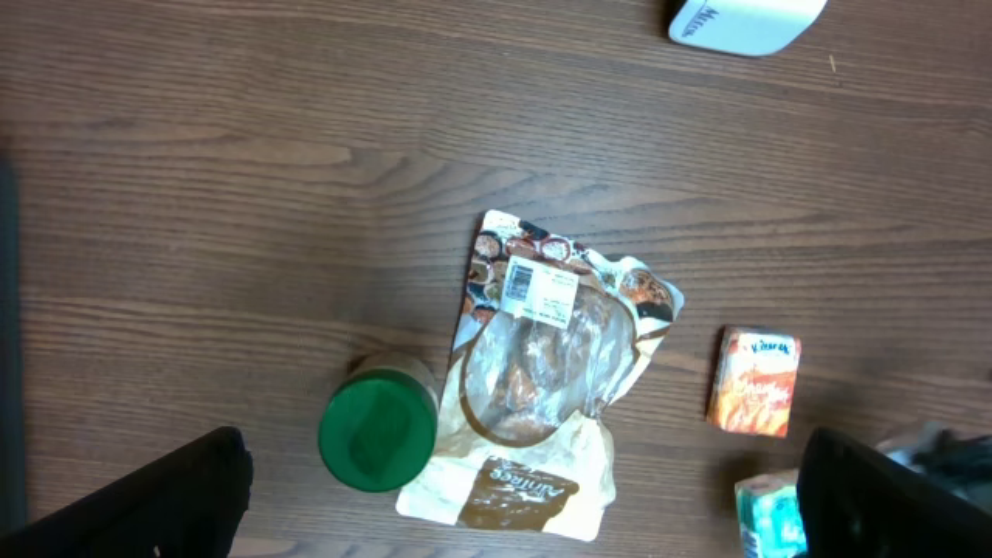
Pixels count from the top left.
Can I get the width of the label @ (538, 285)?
48 millimetres
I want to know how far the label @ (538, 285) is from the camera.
340 millimetres
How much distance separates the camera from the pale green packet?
346 millimetres
